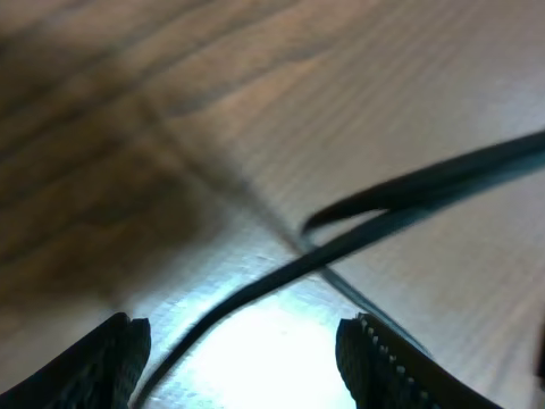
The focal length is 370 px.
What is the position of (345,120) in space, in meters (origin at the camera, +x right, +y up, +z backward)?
(0.030, 0.034, -0.153)

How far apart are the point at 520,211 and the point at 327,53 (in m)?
0.138

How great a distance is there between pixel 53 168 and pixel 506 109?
20.7 centimetres

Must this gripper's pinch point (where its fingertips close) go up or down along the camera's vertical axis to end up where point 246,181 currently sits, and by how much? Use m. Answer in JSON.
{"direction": "up", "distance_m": 0.042}

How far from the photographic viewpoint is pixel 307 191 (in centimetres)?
14.8

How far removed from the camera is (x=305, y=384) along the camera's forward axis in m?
0.154

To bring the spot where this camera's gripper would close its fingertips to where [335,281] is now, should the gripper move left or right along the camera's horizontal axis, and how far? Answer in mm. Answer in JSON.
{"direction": "right", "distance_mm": 34}

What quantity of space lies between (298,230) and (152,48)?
0.084m

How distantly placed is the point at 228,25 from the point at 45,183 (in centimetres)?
8.2

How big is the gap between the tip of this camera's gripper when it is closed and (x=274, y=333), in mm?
55

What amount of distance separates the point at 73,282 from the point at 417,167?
0.147 meters

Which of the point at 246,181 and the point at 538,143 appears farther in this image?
the point at 538,143

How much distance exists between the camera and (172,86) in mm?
123

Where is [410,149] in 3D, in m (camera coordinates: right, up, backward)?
(0.061, 0.024, -0.169)

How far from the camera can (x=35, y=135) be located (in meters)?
0.106

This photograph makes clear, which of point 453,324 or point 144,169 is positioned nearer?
point 144,169

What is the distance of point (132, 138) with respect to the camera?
11.8 cm

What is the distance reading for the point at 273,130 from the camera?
0.459 feet

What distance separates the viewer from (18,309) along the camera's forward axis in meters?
0.107

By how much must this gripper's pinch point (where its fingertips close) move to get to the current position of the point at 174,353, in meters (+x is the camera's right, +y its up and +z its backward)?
(-0.027, -0.020, -0.035)

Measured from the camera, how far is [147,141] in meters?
0.120

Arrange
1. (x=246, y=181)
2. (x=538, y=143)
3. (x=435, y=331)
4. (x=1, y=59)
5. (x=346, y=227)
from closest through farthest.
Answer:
(x=1, y=59) → (x=246, y=181) → (x=346, y=227) → (x=435, y=331) → (x=538, y=143)

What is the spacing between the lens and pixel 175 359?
13.0 cm

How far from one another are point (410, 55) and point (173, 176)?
4.58 inches

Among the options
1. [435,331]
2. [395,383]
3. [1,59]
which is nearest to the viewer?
[395,383]

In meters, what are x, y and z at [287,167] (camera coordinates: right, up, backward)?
(0.006, 0.014, -0.144)

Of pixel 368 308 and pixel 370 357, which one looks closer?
pixel 370 357
